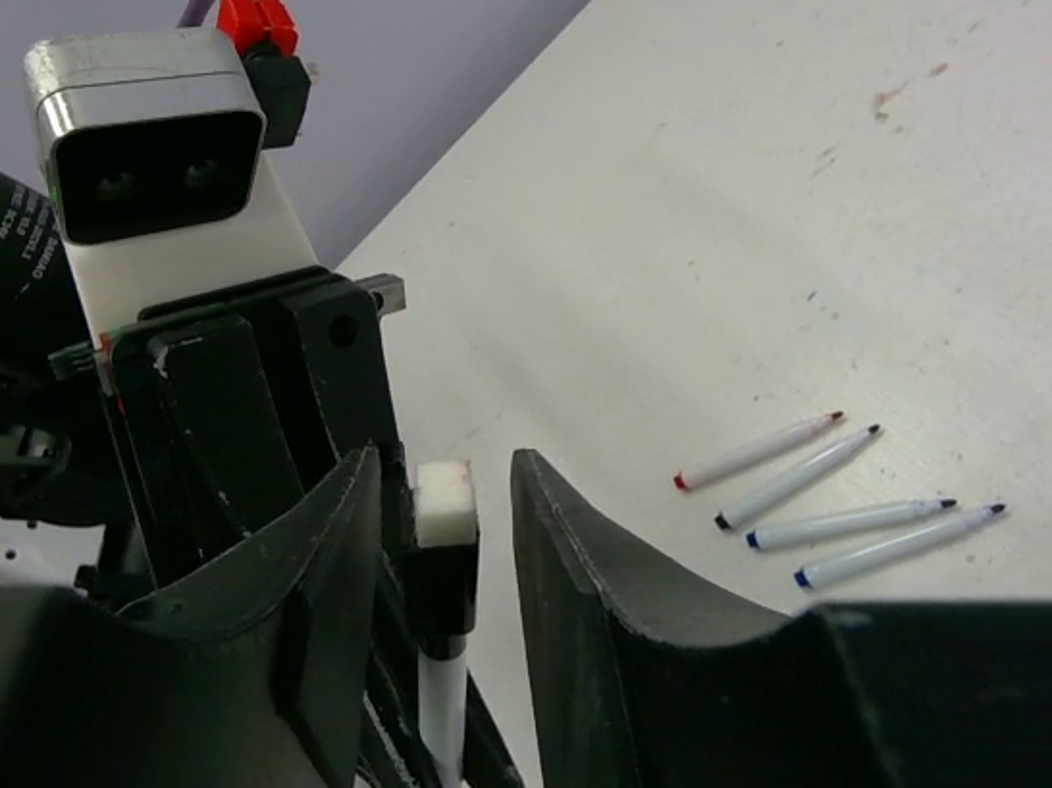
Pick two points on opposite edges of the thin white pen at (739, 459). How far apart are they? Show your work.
Actual size ≈ 8.6 cm
Opposite edges: (677, 485), (841, 417)
Apparent size = sqrt((841 - 677)^2 + (485 - 417)^2) = 178 px
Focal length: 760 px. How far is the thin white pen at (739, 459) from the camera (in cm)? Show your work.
Depth = focal length * actual size / apparent size = 760 * 8.6 / 178 = 36.7 cm
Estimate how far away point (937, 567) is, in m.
0.31
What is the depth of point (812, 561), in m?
0.34
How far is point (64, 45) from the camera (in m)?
0.14
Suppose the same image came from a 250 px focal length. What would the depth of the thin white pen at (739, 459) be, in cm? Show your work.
Depth = focal length * actual size / apparent size = 250 * 8.6 / 178 = 12.1 cm
